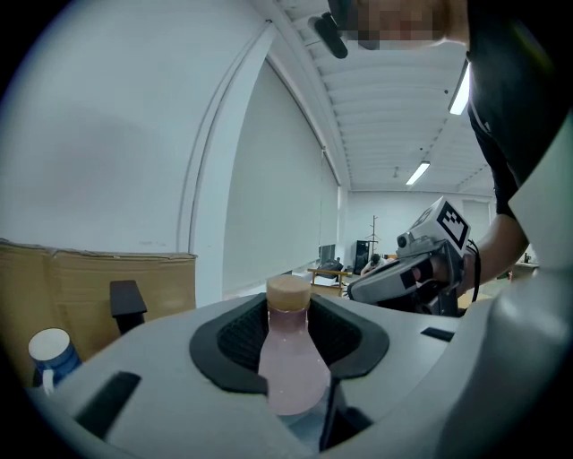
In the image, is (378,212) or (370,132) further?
(378,212)

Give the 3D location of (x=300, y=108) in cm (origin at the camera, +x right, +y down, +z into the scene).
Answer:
(16.5, -143.4, 130.2)

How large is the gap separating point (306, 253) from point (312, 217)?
453 millimetres

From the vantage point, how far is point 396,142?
1.878 m

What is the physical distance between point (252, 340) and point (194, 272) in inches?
11.16

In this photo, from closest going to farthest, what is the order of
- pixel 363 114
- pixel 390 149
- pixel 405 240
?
pixel 405 240, pixel 363 114, pixel 390 149

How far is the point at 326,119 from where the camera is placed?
1589 mm

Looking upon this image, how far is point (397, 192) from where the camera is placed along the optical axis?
354.9cm

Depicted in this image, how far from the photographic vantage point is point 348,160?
2.865 m

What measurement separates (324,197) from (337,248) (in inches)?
71.57

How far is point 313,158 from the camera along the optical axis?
1725 mm

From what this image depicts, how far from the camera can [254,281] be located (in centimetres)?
78.4

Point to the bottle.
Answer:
[289,359]

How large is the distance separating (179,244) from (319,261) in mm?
2374

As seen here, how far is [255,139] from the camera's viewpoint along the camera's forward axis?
74.1 centimetres

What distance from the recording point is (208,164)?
0.311 m

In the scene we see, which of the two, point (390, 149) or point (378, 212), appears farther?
point (378, 212)

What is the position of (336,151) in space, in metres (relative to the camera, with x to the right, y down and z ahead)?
(0.943, -1.460, 2.288)
